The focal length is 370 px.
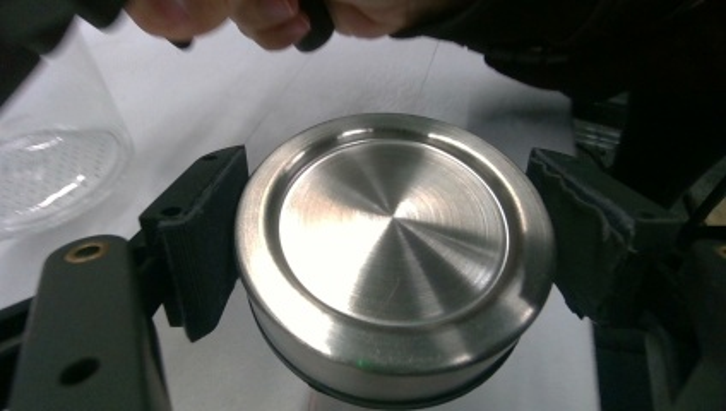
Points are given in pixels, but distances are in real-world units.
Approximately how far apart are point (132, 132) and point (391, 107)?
0.544ft

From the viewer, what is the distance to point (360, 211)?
3.50 inches

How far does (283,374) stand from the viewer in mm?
149

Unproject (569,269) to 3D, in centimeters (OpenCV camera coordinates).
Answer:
(4.9, 1.5, 8.8)

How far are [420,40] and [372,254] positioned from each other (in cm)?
27.9

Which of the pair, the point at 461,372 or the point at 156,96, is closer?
the point at 461,372

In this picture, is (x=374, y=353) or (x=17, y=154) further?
(x=17, y=154)

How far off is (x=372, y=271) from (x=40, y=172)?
8.87 inches

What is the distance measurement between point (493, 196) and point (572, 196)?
0.057 feet

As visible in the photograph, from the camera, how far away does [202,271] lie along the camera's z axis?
7.7 cm

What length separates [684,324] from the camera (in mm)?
67

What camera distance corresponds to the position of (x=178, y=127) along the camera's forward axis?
23.4cm

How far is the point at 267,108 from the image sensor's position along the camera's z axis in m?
0.248

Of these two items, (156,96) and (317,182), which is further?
(156,96)

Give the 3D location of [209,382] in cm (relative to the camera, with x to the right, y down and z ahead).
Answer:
(-6.0, 7.0, 14.6)

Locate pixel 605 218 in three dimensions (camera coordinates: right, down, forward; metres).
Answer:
(0.051, 0.003, 0.078)

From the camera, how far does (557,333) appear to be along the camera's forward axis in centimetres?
16.4

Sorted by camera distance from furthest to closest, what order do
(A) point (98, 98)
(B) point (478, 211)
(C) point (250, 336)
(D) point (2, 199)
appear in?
1. (A) point (98, 98)
2. (D) point (2, 199)
3. (C) point (250, 336)
4. (B) point (478, 211)

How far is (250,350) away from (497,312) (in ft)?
0.378

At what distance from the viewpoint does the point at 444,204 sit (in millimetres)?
90

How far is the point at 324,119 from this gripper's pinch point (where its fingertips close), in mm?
149

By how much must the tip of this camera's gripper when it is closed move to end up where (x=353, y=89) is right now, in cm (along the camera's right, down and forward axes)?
(-1.2, -7.8, 15.8)

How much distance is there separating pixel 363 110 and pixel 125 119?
6.05 inches

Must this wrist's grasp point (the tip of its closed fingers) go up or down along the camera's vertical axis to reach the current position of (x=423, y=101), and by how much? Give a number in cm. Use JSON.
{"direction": "up", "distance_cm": 6.8}

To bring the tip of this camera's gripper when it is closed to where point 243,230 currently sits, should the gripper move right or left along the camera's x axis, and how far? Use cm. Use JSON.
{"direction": "left", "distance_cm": 3.2}

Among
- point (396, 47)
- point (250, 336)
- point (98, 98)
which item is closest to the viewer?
point (250, 336)

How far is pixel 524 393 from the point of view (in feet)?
0.489
